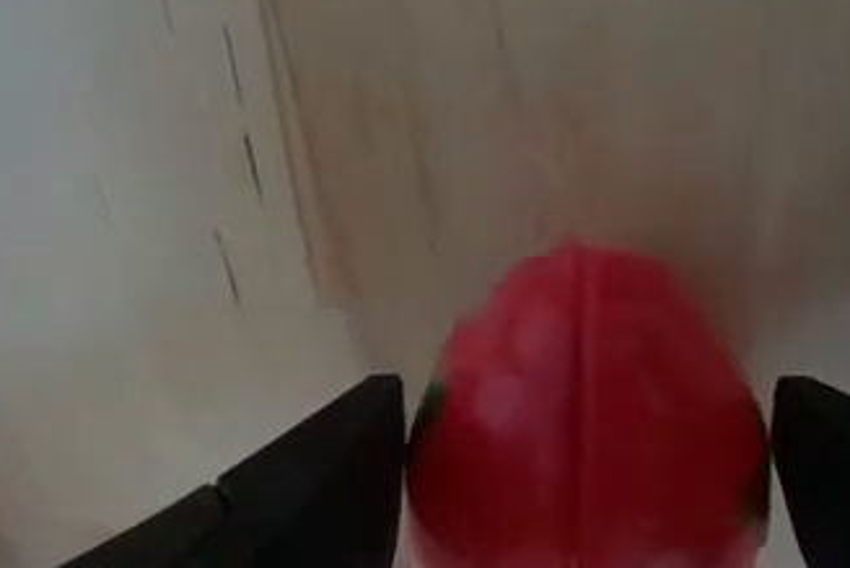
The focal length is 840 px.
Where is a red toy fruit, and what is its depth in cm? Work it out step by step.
Pixel: (592, 437)
Endpoints: (408, 482), (765, 482)
Size in pixels = 765 - 408 = 357 px
True size ≈ 4.1 cm
Distance from the camera = focal length · true size / size in pixels = 840 · 4.1 / 357 = 9.6 cm
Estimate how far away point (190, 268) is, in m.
0.144
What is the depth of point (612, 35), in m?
0.105
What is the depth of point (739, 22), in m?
0.100
